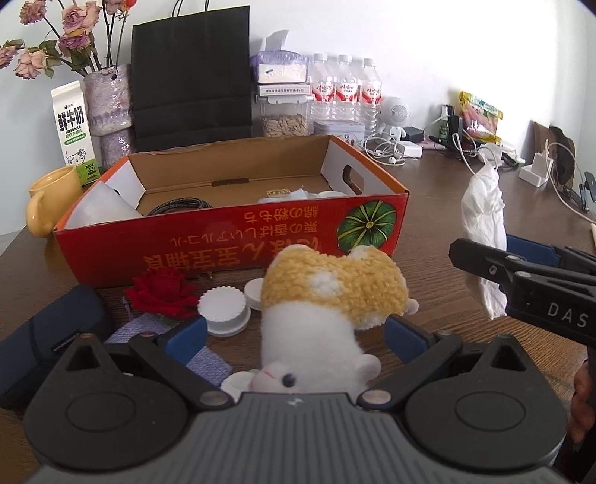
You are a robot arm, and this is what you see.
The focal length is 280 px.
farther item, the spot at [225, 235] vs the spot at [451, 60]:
The spot at [451, 60].
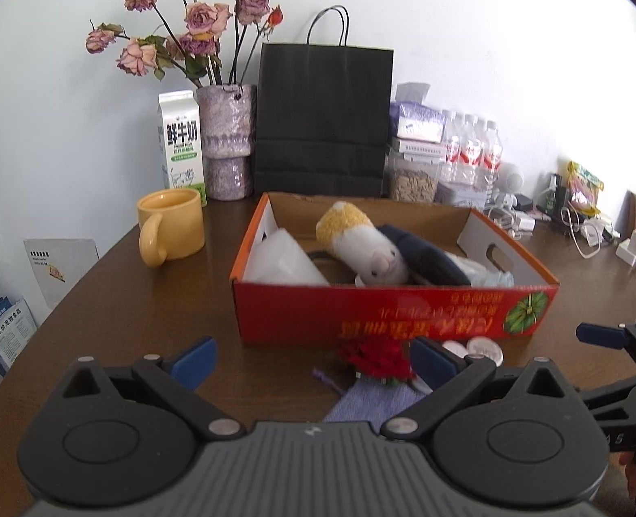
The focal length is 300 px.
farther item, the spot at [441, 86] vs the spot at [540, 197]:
The spot at [540, 197].
